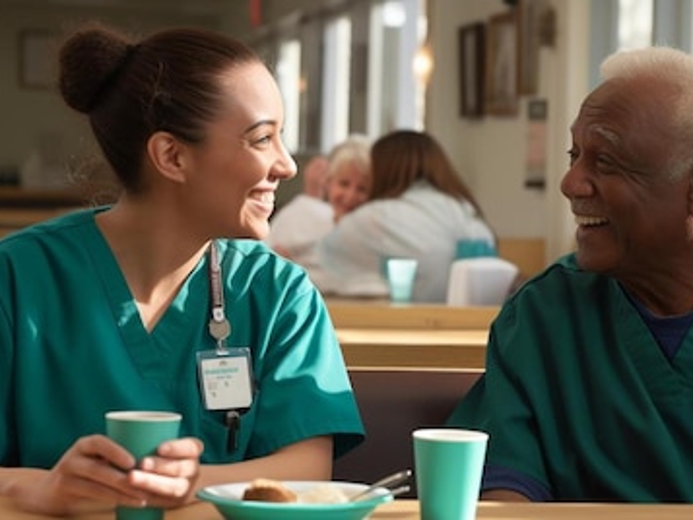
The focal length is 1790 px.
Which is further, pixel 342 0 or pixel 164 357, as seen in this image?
pixel 342 0

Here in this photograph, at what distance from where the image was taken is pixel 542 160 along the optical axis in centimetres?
825

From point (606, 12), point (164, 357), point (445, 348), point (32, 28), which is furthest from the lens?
point (32, 28)

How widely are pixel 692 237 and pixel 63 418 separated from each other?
0.80 metres

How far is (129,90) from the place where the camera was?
85.8 inches

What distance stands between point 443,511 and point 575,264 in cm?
79

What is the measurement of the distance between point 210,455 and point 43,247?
31 cm

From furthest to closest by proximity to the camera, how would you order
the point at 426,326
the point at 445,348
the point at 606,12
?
the point at 606,12, the point at 426,326, the point at 445,348

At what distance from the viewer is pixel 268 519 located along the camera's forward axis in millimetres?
1466

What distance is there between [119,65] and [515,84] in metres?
6.59

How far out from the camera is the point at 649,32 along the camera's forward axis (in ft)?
25.1

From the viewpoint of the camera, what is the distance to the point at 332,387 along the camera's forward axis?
2.12 metres

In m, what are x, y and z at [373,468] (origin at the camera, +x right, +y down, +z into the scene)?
(0.03, 0.26, 2.26)

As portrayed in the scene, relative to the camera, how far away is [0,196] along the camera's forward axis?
14094mm

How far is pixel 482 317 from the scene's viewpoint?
3.62 m

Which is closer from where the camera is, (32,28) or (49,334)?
(49,334)

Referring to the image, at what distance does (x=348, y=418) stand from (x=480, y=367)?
1.39 feet

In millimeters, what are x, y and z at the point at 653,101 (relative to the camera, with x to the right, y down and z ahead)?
(375, -193, 2177)

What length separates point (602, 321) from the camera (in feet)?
7.25

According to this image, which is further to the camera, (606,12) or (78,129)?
(606,12)

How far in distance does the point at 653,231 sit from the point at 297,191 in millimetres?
12441

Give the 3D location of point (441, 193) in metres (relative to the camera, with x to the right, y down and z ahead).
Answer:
(0.32, -0.23, 6.04)

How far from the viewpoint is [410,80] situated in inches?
458
